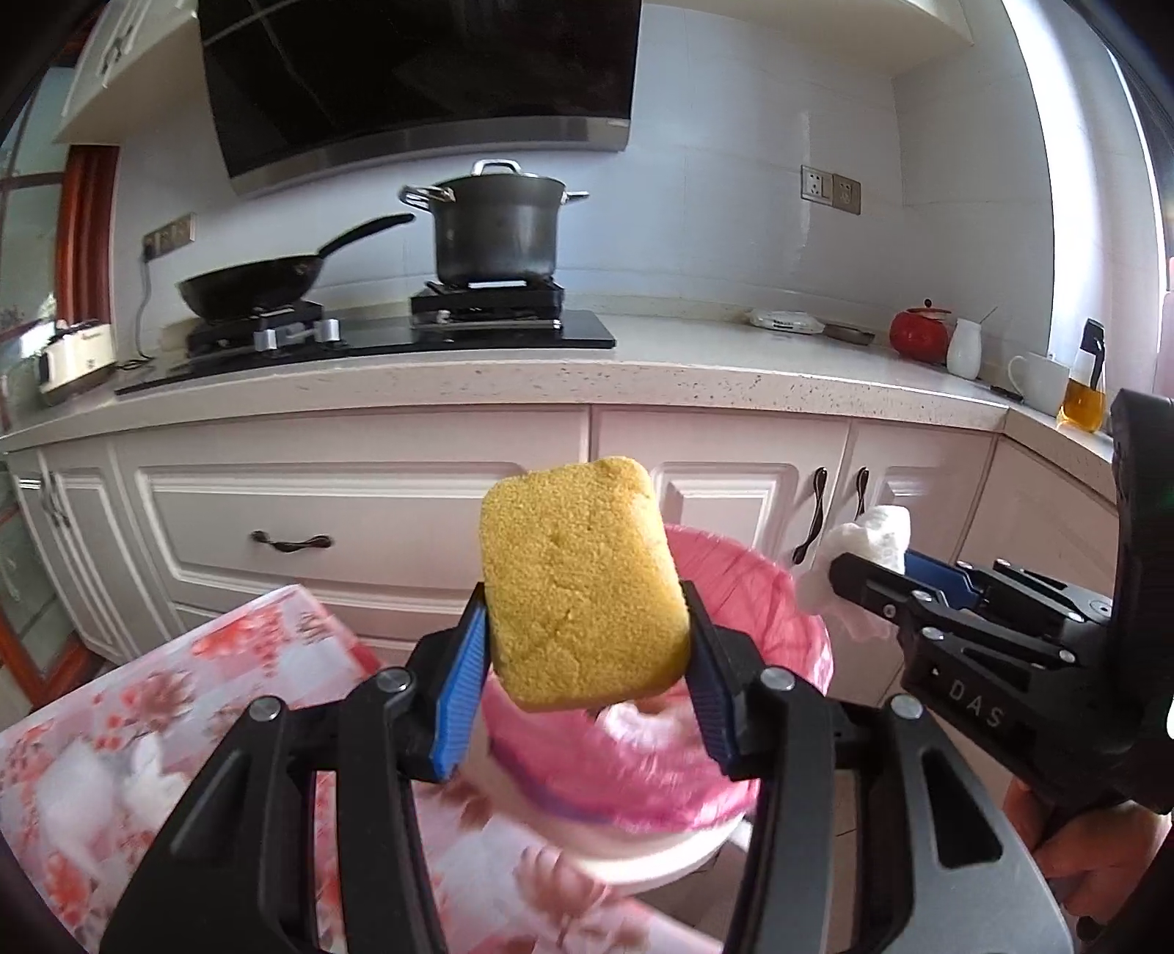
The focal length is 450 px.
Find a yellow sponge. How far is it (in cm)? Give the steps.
Location: (588, 617)
Endpoints: (488, 603), (675, 569)
Span in pixels = √((675 − 488)² + (603 − 569)²) = 190 px
True span ≈ 4.7 cm
Distance = focal length × true span ÷ span in pixels = 450 × 4.7 ÷ 190 = 11.1 cm
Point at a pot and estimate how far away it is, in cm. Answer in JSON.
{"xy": [495, 223], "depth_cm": 52.5}
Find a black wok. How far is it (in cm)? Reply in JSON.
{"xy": [254, 286], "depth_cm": 52.5}
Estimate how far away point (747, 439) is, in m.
0.44
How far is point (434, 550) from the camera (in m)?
0.49
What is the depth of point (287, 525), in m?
0.47
